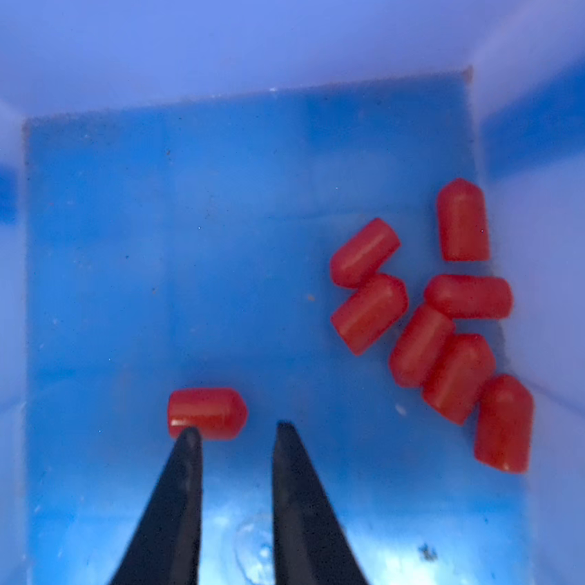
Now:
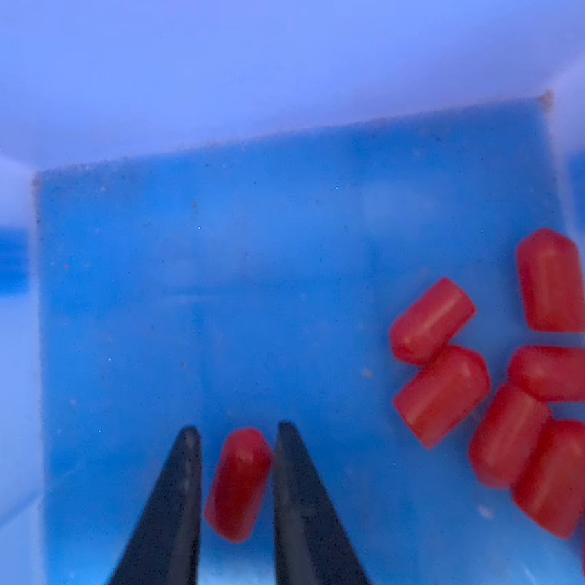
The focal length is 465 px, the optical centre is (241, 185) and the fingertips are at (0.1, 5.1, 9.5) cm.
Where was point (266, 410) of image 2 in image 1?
[224, 331]
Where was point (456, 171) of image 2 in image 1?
[390, 131]
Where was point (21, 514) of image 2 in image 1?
[4, 414]
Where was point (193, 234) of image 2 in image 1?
[165, 179]
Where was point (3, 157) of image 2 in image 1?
out of view
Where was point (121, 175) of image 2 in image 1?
[104, 124]
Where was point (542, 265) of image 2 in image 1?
[455, 208]
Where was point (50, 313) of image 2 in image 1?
[34, 243]
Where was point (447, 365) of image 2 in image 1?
[375, 289]
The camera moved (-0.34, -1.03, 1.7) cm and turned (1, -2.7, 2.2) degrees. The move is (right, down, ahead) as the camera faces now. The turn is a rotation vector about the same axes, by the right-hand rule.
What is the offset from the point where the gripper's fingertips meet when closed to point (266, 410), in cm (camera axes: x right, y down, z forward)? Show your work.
In image 1: (224, 331)
Lens distortion: small
With the camera's turn undone = (224, 331) rotated by (-1, 2.7, -2.2) degrees = (252, 340)
Shift in y = 340 - 410 = -70 px
Pixels from centre = 340 - 185 = 155 px
Depth = (focal length × move down - pixels from centre × move ahead) / shift = (465 × (-1.03) - 155 × 1.7) / (-70) = (-478.95 - 263.5) / (-70) = -742.45 / (-70) = 10.6 cm
Right of the camera ≈ 0.6 cm
Down from the camera ≈ 4.8 cm
Offset = (right, down, depth) - fingertips = (0.6, 4.8, 10.6) - (0.1, 5.1, 9.5) = (0.5, -0.3, 1.1) cm
Is that point where the fingertips would close? maybe
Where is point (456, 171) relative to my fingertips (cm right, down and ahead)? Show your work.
In image 1: (390, 131)
Lens distortion: small
With the camera's turn undone = (390, 131) rotated by (-1, 2.7, -2.2) degrees = (412, 132)
Shift in x = 412 - 456 = -44 px
Pixels from centre = 412 - 241 = 171 px
Depth = (focal length × move right - pixels from centre × move ahead) / shift = (465 × (-0.34) - 171 × 1.7) / (-44) = (-158.1 - 290.7) / (-44) = -448.8 / (-44) = 10.2 cm
Right of the camera = (x - centre x) × depth / focal length = (456 - 241) × 10.2 / 465 = 4.7 cm
Down from the camera = (y - centre y) × depth / focal length = (171 - 185) × 10.2 / 465 = -0.3 cm
Offset = (right, down, depth) - fingertips = (4.7, -0.3, 10.2) - (0.1, 5.1, 9.5) = (4.6, -5.4, 0.7) cm
Is that point where the fingertips would close? no
